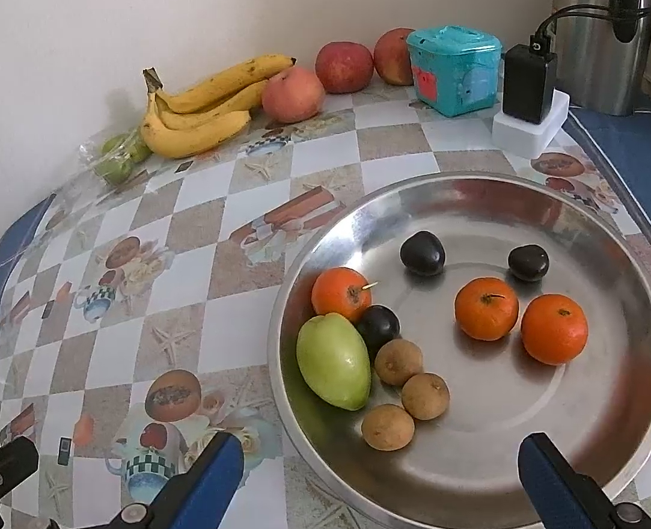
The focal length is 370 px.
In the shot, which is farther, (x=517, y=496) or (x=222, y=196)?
(x=222, y=196)

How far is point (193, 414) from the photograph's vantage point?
0.729 ft

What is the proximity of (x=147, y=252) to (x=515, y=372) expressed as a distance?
0.343 m

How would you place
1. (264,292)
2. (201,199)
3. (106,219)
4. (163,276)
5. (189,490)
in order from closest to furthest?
(189,490) < (264,292) < (163,276) < (201,199) < (106,219)

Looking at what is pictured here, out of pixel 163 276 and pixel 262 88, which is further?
pixel 262 88

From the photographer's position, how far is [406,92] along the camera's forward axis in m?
0.413

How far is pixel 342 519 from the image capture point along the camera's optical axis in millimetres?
159

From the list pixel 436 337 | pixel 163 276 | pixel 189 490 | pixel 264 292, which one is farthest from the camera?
pixel 163 276

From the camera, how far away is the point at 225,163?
0.396 metres

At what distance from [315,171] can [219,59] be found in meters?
0.303

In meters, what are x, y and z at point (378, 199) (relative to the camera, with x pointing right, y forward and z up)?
(0.036, 0.251, 0.045)

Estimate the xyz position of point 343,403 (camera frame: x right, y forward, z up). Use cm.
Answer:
(0.9, 18.2, -7.2)

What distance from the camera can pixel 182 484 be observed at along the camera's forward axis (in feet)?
0.252

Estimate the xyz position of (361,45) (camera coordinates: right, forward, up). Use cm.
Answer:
(3.5, 41.8, 28.8)

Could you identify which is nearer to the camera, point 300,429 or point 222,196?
point 300,429

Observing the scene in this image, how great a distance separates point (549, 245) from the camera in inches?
8.74

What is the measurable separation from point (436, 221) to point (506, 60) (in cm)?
16.1

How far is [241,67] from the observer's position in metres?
0.426

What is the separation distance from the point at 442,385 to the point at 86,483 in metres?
0.277

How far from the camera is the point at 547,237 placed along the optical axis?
8.79 inches

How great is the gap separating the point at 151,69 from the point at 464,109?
1.349 ft

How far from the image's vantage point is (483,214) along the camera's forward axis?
247 mm

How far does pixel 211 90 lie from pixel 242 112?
0.073 metres
